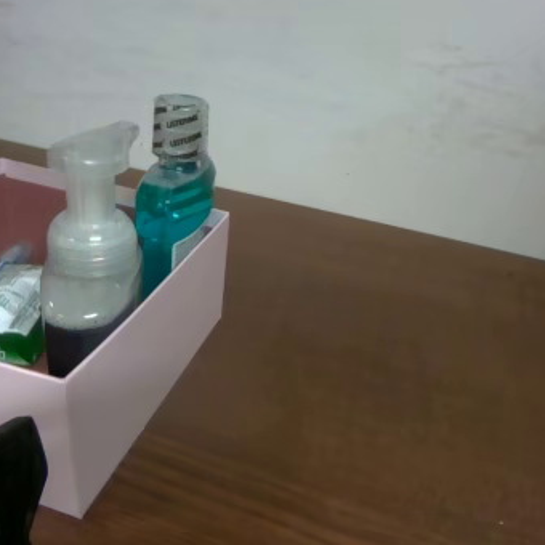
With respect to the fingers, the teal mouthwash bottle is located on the left.
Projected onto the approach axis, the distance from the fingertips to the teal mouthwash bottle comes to 215 mm.
